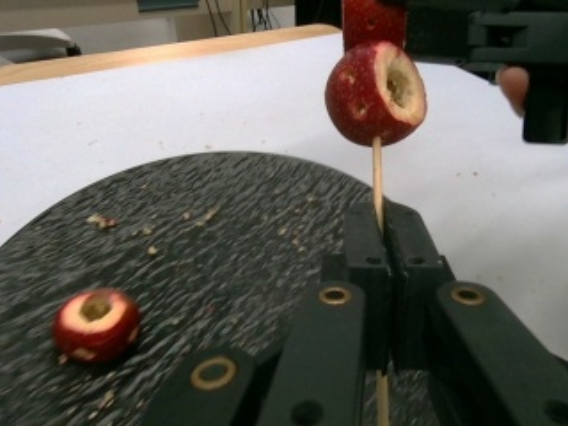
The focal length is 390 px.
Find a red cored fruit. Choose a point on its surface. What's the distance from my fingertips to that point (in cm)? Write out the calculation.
Where the fingertips would meet: at (372, 238), depth ≈ 11.4 cm
Red cored fruit: at (96, 322), depth ≈ 14.5 cm
Ahead = object depth − fingertip depth = 14.5 − 11.4 = 3.1 cm
Right of the fingertips ≈ -10.2 cm
Down from the fingertips ≈ 3.4 cm
Total distance = √(ahead² + right² + down²) = √(3.1² + (-10.2)² + 3.4²) = 11.2 cm
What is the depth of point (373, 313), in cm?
7.8
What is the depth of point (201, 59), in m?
0.401
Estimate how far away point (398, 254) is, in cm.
8.2
